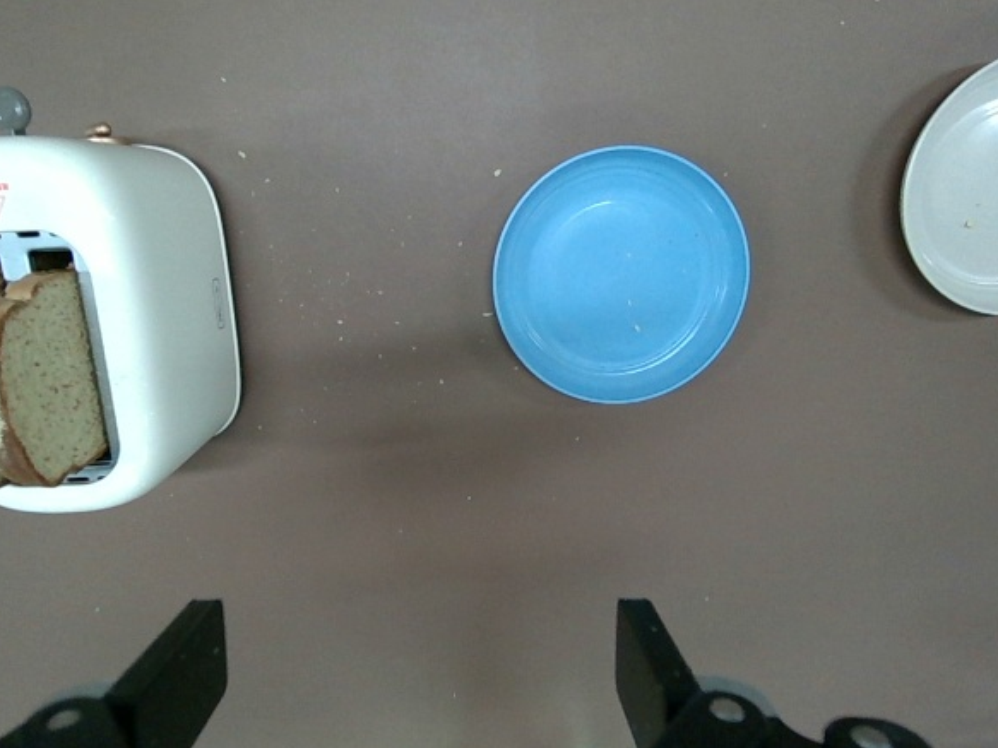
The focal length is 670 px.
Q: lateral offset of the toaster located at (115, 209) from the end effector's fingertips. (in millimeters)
185 millimeters to the left
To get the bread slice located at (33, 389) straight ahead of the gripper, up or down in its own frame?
up
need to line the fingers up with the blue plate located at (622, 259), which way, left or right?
right
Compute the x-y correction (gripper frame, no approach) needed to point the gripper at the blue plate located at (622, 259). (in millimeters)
133 millimeters to the right, 111 millimeters up
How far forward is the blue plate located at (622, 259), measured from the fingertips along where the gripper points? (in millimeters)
372 millimeters
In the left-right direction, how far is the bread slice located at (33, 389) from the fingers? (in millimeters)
210 millimeters to the left
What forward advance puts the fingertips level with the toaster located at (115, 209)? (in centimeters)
21.5 centimeters
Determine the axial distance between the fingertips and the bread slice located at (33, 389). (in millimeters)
174 millimeters
